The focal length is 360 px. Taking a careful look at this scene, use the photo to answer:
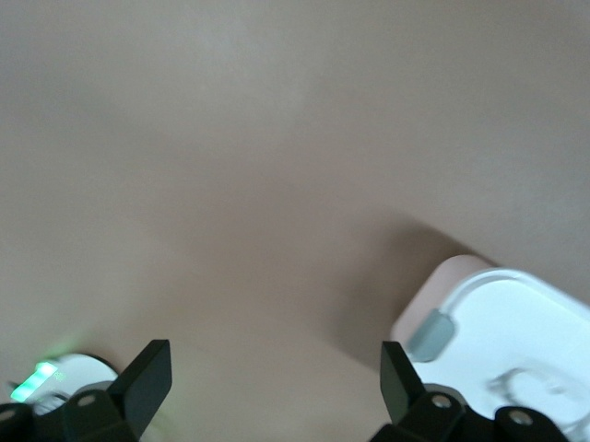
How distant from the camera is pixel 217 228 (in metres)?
0.574

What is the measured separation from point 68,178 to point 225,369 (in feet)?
1.377

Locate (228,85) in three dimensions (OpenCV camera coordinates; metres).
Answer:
(-0.102, -0.204, 0.520)

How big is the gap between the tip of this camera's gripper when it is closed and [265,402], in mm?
549

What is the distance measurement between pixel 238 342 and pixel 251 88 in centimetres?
41.6

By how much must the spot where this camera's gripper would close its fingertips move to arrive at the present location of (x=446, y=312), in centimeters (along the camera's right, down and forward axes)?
(18.2, 3.9, 24.7)

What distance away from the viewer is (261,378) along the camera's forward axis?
2.077ft

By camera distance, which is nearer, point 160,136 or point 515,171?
point 515,171

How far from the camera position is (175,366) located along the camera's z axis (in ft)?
2.121

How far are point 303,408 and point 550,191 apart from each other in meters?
0.533

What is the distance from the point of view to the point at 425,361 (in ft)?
1.390

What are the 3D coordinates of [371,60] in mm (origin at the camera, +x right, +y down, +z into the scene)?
(103, -228, 492)

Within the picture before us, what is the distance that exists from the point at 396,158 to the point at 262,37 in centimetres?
25.8

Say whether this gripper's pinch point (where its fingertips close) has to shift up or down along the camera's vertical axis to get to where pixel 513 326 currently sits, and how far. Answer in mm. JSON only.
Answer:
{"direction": "down", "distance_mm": 55}

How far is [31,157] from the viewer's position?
57.7cm

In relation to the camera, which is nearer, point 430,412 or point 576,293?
point 430,412

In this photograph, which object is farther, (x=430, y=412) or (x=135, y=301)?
(x=135, y=301)

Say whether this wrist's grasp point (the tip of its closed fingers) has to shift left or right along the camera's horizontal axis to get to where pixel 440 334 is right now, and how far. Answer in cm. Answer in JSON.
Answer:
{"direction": "right", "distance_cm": 17.4}

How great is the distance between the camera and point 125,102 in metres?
0.541

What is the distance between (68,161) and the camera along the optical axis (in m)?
0.573

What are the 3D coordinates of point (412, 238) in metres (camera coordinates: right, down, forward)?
(0.175, 0.020, 0.546)

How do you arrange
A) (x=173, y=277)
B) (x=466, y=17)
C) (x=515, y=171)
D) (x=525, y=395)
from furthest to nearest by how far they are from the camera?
(x=173, y=277) > (x=515, y=171) > (x=466, y=17) > (x=525, y=395)

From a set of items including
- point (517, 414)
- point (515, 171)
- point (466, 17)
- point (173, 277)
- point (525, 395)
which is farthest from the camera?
point (173, 277)

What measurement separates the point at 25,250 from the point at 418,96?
0.694m

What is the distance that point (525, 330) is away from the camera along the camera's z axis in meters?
0.407

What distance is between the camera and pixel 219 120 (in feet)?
1.748

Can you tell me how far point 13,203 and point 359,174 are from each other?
1.904 ft
